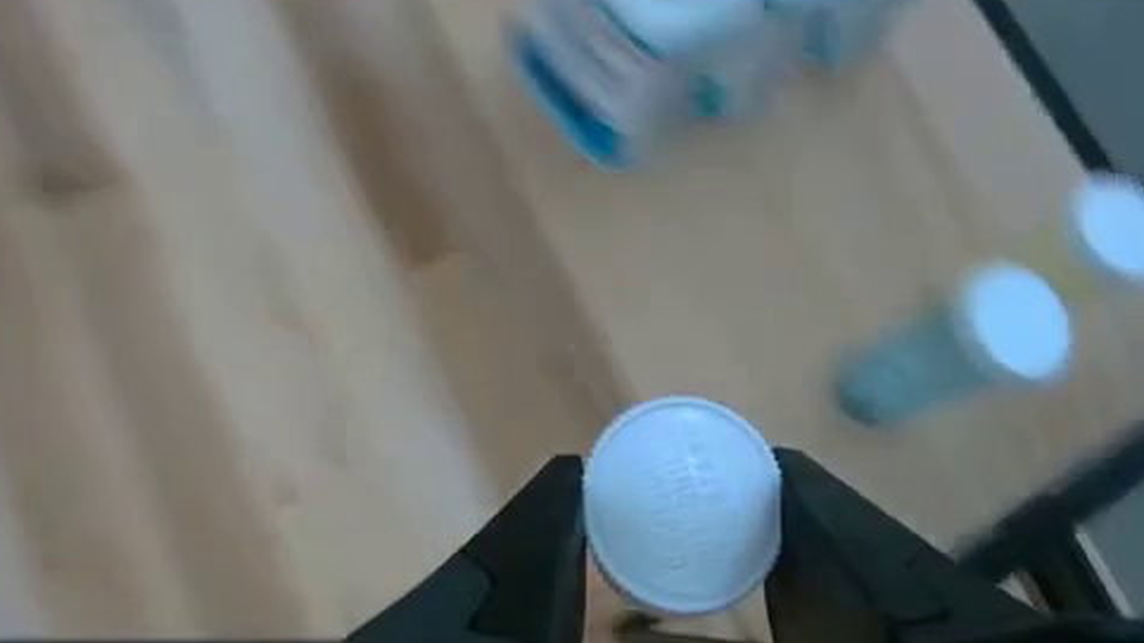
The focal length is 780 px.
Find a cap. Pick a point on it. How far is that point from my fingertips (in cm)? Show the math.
Where the fingertips would meet: pixel (659, 491), depth ~ 10.9 cm
Cap: pixel (682, 473), depth ~ 9.7 cm
Ahead = object depth - fingertip depth = 9.7 - 10.9 = -1.2 cm
Right of the fingertips ~ 0.2 cm
Down from the fingertips ~ -0.4 cm
Total distance = sqrt(ahead**2 + right**2 + down**2) = sqrt((-1.2)**2 + 0.2**2 + (-0.4)**2) = 1.3 cm
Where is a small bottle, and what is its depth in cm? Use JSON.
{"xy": [988, 342], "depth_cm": 23.3}
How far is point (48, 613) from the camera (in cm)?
30.6
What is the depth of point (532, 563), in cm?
7.3
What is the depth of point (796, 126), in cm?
42.2
